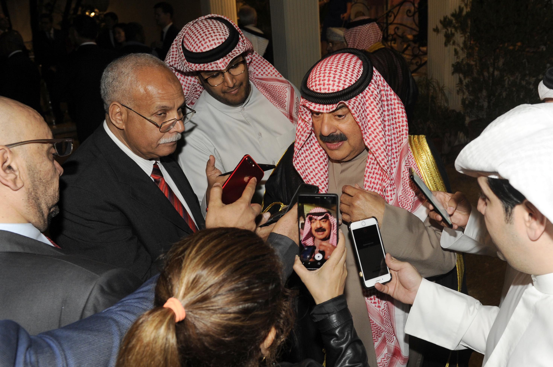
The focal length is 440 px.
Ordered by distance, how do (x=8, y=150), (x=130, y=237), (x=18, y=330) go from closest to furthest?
(x=18, y=330) < (x=8, y=150) < (x=130, y=237)

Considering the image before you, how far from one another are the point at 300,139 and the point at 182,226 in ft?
2.72

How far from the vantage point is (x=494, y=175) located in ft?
4.26

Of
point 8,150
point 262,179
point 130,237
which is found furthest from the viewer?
point 262,179

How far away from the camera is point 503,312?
1.64 metres

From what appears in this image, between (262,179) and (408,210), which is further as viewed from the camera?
(262,179)

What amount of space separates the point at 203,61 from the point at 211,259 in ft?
7.61

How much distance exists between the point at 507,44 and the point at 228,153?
495 cm

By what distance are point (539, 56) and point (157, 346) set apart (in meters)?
6.76

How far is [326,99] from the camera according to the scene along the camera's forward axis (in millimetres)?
2266

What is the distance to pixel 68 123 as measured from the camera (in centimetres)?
1050

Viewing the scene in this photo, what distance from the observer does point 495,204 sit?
1339mm

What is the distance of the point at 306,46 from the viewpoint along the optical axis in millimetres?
5820

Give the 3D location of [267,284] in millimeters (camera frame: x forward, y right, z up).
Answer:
(1202, -24, -276)

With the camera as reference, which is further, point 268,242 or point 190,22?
point 190,22

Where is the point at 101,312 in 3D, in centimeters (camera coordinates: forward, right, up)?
(122, -49, -36)

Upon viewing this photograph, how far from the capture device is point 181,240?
4.16 ft

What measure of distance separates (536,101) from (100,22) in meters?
11.5

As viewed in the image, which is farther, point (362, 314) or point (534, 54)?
point (534, 54)

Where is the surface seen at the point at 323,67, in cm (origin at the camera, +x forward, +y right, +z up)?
(233, 25, 62)

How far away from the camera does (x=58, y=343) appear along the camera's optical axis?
104cm

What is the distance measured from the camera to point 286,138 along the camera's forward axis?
3447mm

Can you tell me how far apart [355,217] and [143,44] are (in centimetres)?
577
